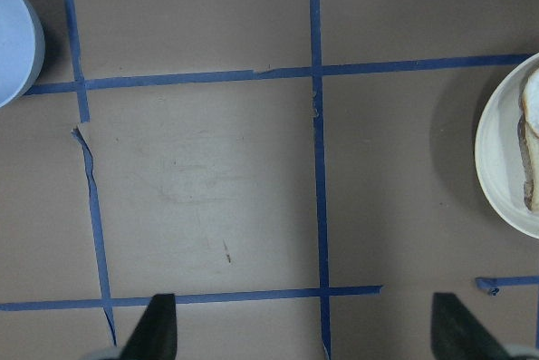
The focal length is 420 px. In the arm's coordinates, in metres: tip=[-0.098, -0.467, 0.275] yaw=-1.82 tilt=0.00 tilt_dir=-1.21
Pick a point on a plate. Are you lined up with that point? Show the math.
Plate: at (497, 155)
Spot straight below the gripper: (281, 177)
Offset right in the image ~ 0.222 m
Offset up in the image ~ 0.018 m
Image right, in the arm's axes = (cos(yaw), sin(yaw)) = (cos(-1.82), sin(-1.82)) = (-0.247, -0.969)
Image up, in the arm's axes = (-sin(yaw), cos(yaw)) = (0.969, -0.247)
Move = offset right * image right + offset up * image up = 0.222 * (-0.247, -0.969) + 0.018 * (0.969, -0.247) = (-0.037, -0.220) m
Target = tip + move = (-0.098, -0.467) + (-0.037, -0.220) = (-0.135, -0.687) m
Distance to move = sqrt((-0.037)**2 + (-0.220)**2) = 0.223 m
Lined up (within 0.02 m)? 0.223 >= 0.02, so no
